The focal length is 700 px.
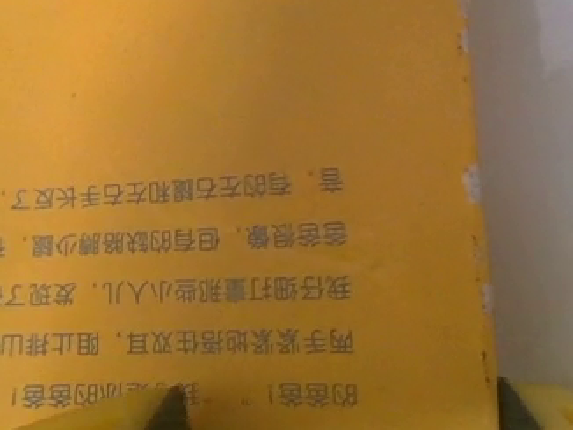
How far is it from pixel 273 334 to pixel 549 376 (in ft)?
0.133

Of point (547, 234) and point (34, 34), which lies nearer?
point (547, 234)

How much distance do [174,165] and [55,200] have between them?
23 millimetres

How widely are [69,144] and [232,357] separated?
0.045 m

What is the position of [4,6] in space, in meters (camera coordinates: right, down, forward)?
(-0.050, -0.037, 0.124)

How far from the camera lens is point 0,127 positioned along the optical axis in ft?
0.406

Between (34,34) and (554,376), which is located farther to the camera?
(34,34)

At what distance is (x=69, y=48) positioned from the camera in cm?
12.0

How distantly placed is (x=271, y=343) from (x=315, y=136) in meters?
0.032

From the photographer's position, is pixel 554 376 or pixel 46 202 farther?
pixel 46 202

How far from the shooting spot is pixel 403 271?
101 mm

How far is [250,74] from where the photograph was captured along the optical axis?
0.108 metres

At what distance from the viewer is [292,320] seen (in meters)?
0.105

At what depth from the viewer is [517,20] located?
0.094m

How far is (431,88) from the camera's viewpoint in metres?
0.100

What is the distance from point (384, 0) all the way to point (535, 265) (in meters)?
0.045

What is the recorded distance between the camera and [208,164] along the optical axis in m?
0.110

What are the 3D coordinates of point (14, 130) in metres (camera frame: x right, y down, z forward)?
(-0.047, -0.015, 0.123)

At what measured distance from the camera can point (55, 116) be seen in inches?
4.72

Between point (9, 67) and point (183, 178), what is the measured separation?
0.132 feet

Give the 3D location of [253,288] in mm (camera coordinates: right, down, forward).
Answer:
(-5, 11, 107)
